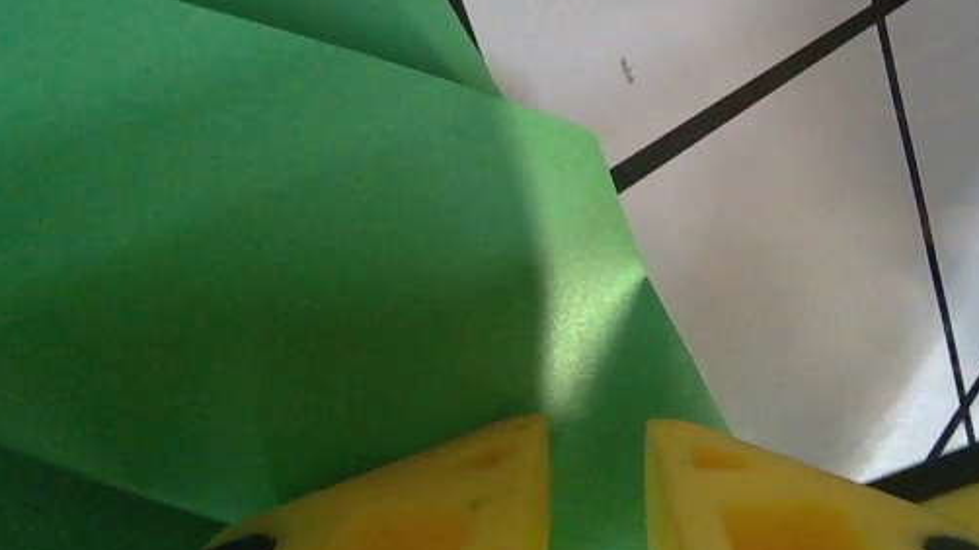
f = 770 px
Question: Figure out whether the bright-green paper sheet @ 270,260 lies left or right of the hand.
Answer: left

